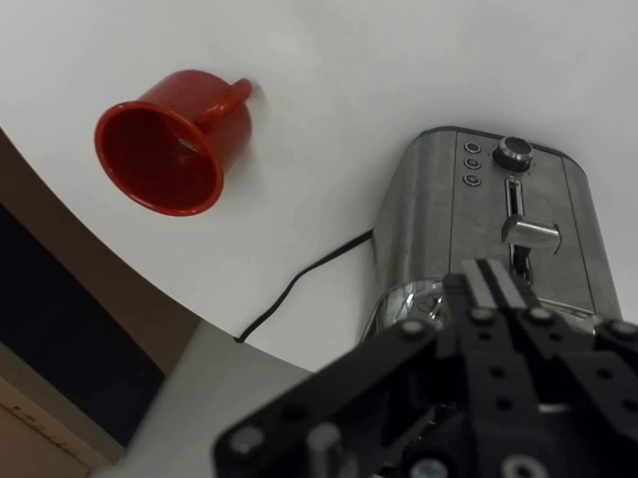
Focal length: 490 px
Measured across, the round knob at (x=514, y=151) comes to 2.5 cm.
